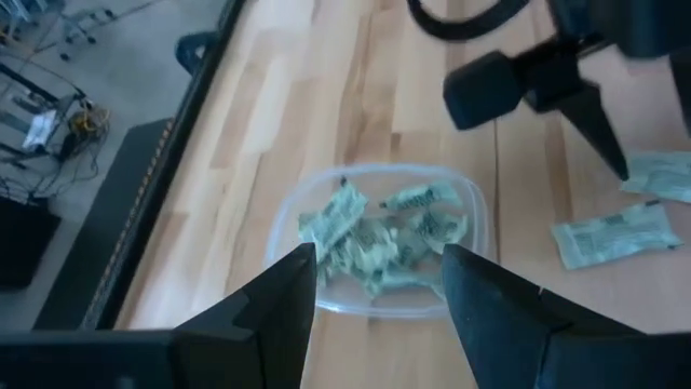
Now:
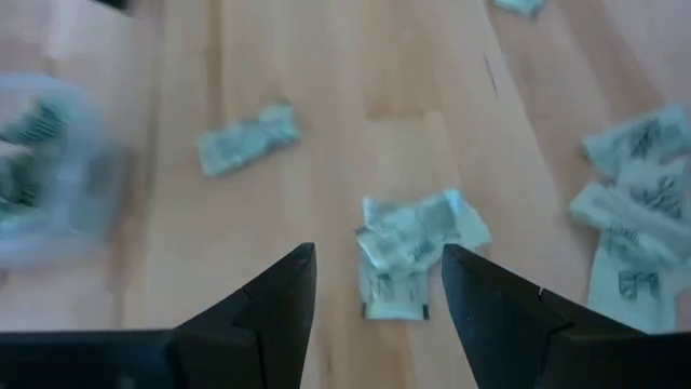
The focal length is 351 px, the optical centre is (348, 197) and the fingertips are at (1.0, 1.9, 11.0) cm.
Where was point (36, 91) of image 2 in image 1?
[430, 178]
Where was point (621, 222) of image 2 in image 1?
out of view
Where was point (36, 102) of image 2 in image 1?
[427, 187]
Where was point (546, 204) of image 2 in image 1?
out of view
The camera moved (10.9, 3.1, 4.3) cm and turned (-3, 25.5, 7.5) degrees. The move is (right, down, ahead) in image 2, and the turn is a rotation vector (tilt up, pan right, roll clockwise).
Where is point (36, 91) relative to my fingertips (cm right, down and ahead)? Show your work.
Match in image 1: (430, 178)
Lens distortion: small
With the camera's turn undone = (430, 178) rotated by (3, -25.5, -7.5) degrees = (267, 159)
Disparity in x = 267 - 36 = 231 px
Pixels from centre = 267 - 348 = -81 px
Depth = (focal length · move right - pixels from centre · move ahead) / disparity = (351 · 10.9 - (-81) · 4.3) / 231 = (3825.9 - (-348.3)) / 231 = 4174.2 / 231 = 18.1 cm
Right of the camera ≈ -16.3 cm
Down from the camera ≈ -5.6 cm
Offset = (right, down, depth) - fingertips = (-16.3, -5.6, 18.1) - (1.0, 1.9, 11.0) = (-17.3, -7.5, 7.1) cm
If I closed now, would that point be between the fingertips? no
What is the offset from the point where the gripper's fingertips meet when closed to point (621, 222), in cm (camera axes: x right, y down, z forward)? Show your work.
Match in image 1: out of view, so can't triangulate
Depth ≈ 15.7 cm
Right of the camera ≈ 12.4 cm
Down from the camera ≈ 1.1 cm
Offset = (right, down, depth) - fingertips = (12.4, 1.1, 15.7) - (1.0, 1.9, 11.0) = (11.4, -0.8, 4.7) cm
If I closed now, would that point be between the fingertips? no
